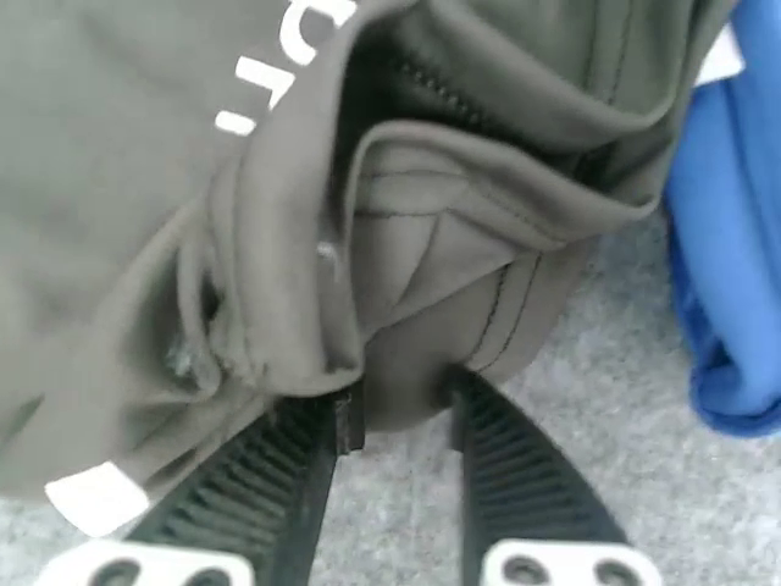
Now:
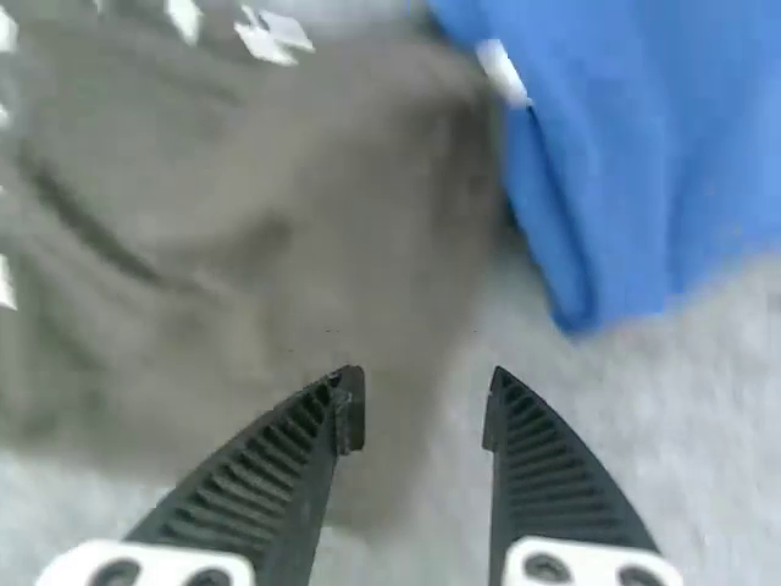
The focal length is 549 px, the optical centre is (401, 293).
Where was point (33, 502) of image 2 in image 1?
out of view
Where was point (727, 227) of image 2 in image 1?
out of view
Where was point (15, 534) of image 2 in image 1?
out of view
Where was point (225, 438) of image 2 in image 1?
hidden
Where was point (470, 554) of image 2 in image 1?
out of view
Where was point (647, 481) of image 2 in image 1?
out of view
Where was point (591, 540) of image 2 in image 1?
on the gripper
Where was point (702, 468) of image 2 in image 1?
out of view
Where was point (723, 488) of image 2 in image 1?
out of view
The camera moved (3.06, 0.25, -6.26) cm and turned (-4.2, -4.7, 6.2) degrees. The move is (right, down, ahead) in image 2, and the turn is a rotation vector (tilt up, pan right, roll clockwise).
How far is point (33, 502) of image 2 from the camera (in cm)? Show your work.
Match in image 1: out of view, so can't triangulate
Depth by eye ≈ 19.7 cm
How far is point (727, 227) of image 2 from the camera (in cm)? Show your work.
Match in image 1: out of view, so can't triangulate
Depth by eye ≈ 18.2 cm
